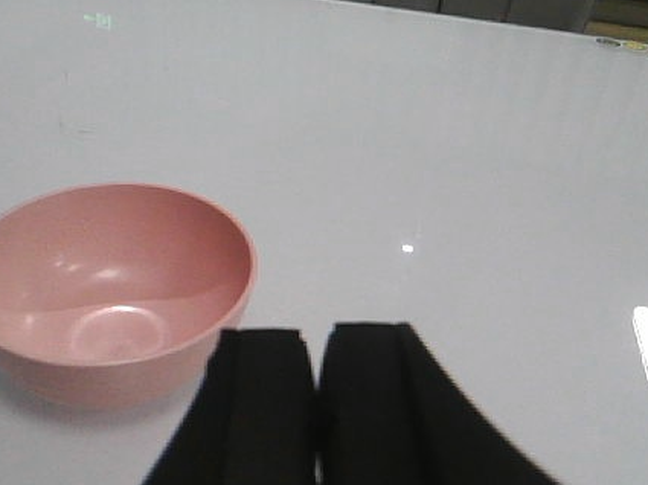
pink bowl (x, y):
(105,289)
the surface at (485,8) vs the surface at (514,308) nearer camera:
the surface at (514,308)
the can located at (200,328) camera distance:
no can in this image
